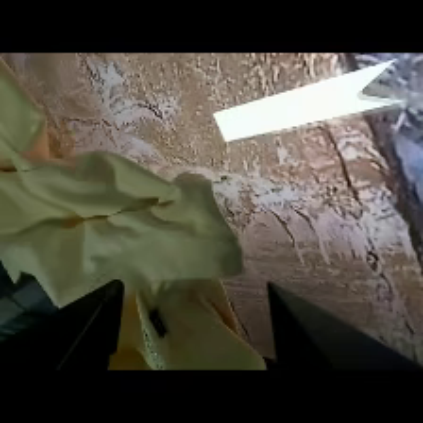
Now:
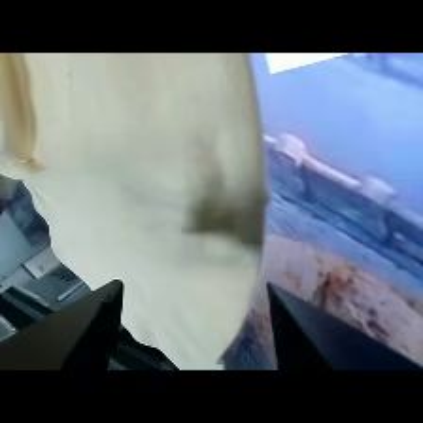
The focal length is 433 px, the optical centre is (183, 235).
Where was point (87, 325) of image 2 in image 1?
on the gripper
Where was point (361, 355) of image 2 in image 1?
on the gripper
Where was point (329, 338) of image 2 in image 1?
on the gripper
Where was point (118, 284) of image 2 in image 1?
on the gripper
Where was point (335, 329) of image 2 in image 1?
on the gripper
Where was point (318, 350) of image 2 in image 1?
on the gripper
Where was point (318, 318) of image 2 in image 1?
on the gripper
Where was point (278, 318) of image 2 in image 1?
on the gripper
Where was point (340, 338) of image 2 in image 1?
on the gripper
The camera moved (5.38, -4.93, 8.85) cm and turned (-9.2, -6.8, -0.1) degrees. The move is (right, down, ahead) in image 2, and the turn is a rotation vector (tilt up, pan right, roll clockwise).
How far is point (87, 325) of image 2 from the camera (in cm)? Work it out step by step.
Match in image 1: it moves with the camera, so can't triangulate
Depth by eye ≈ 15.1 cm
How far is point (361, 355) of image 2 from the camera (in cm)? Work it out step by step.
Match in image 1: it moves with the camera, so can't triangulate
Depth by eye ≈ 12.8 cm
